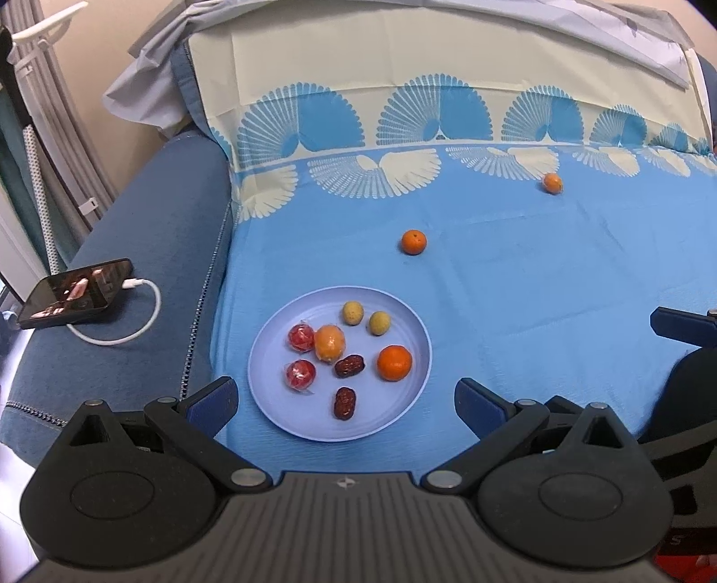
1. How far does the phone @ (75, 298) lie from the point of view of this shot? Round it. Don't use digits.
Twenty-six centimetres.
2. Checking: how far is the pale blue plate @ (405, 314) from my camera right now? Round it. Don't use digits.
Thirty-nine centimetres.
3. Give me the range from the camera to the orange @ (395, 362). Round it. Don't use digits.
Thirty-four centimetres.
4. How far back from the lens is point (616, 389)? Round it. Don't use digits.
Twenty-eight centimetres.
